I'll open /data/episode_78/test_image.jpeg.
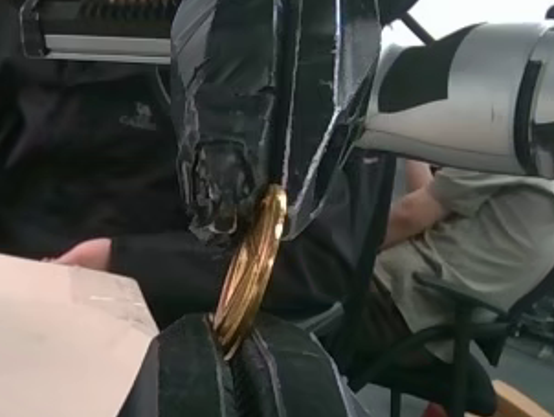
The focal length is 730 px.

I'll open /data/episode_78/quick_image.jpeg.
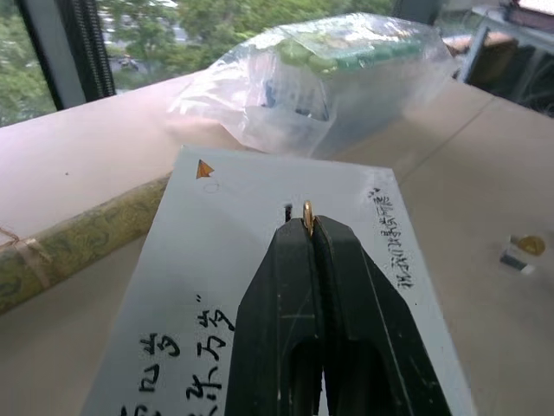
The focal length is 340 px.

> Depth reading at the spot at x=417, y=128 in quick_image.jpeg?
52.2 cm
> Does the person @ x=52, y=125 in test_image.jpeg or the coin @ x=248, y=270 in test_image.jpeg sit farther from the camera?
The person
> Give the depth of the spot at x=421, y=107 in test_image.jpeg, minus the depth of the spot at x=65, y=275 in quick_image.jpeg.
4.6 cm
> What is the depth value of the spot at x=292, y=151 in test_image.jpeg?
9.9 cm
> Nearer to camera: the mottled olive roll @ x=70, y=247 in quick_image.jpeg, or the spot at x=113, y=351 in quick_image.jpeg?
The spot at x=113, y=351 in quick_image.jpeg
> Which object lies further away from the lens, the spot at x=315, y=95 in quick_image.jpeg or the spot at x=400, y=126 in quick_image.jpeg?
The spot at x=400, y=126 in quick_image.jpeg
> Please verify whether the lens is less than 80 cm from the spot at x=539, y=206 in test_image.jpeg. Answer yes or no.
No
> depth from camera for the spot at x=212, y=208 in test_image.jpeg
9.2 cm
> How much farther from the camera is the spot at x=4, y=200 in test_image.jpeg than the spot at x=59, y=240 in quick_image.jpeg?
67.6 cm
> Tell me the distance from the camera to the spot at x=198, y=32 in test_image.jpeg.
12.5 cm
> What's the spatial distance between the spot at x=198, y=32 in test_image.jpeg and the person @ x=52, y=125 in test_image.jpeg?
80.4 cm
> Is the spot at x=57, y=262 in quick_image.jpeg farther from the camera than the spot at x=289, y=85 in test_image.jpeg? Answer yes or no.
Yes
